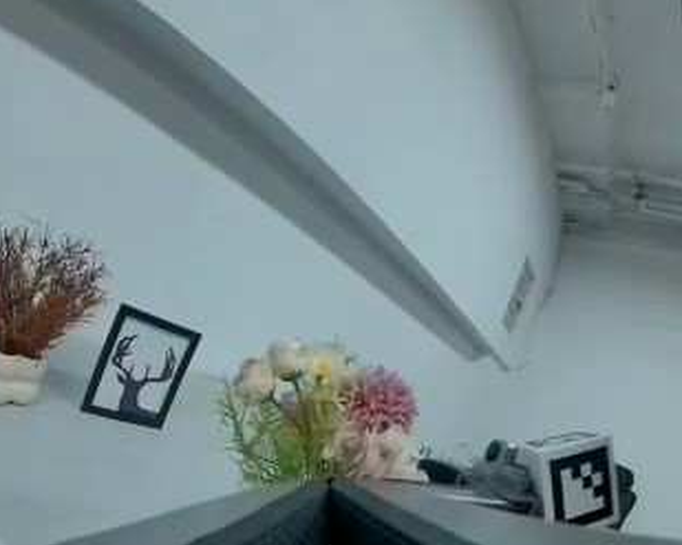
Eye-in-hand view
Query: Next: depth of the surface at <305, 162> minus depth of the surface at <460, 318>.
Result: About -87.1 cm
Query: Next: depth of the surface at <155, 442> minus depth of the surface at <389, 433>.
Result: About 26.9 cm
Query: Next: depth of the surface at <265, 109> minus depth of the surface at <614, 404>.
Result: About -132.4 cm
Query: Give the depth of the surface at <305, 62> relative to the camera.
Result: About 81.7 cm
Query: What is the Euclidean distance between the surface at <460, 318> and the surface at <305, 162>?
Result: About 131.2 cm
